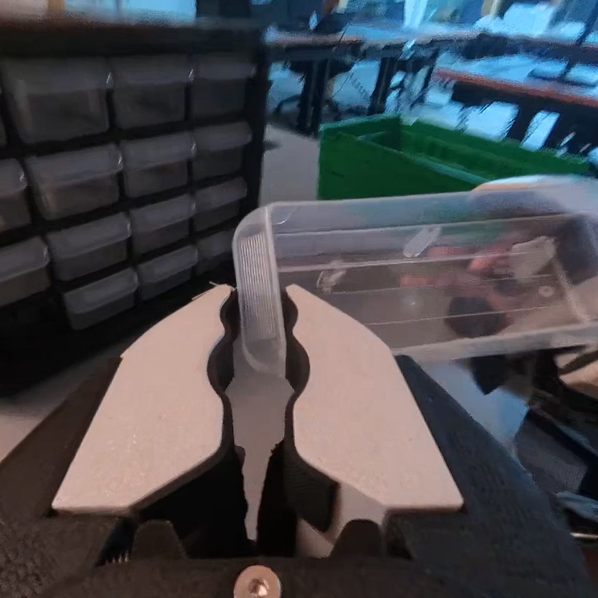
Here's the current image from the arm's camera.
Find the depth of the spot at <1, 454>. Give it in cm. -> Close to 22.6 cm.
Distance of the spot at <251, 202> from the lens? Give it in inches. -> Around 14.8 in.
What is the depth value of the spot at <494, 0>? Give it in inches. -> Roughly 214.2 in.
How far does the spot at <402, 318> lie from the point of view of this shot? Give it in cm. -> Close to 16.1 cm.
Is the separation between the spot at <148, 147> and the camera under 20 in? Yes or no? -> Yes.
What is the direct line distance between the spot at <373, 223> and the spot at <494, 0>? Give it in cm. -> They're about 686.9 cm apart.
